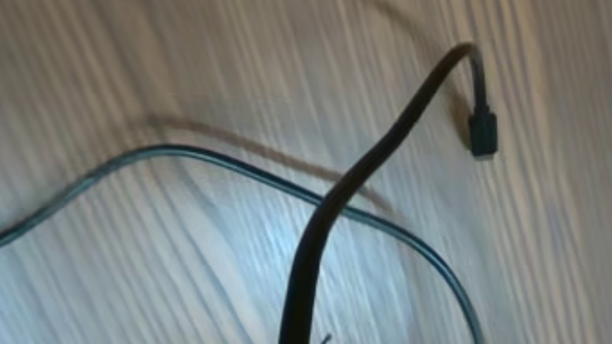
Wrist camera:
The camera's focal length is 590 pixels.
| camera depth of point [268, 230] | 26.2 cm |
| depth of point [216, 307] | 26.2 cm |
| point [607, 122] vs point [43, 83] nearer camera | point [43, 83] |
